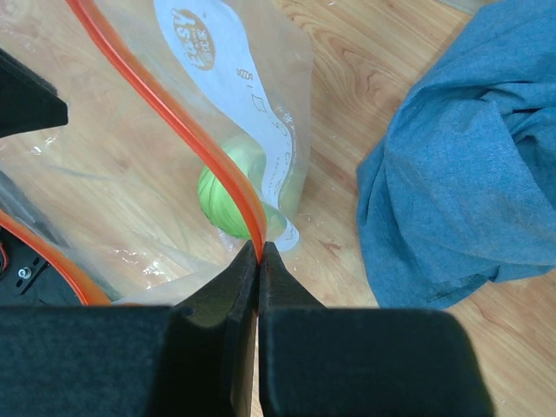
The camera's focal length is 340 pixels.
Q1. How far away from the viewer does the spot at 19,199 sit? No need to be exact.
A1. The spot at 19,199 appears at a camera distance of 429 millimeters.

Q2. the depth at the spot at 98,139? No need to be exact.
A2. In this image, the depth of the spot at 98,139 is roughly 414 millimeters.

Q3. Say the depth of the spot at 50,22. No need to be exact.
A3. The spot at 50,22 appears at a camera distance of 439 millimeters.

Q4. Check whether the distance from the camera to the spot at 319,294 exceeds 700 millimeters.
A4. Nope

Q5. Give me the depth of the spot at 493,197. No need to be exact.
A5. The spot at 493,197 appears at a camera distance of 209 millimeters.

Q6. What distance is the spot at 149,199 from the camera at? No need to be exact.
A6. The spot at 149,199 appears at a camera distance of 395 millimeters.

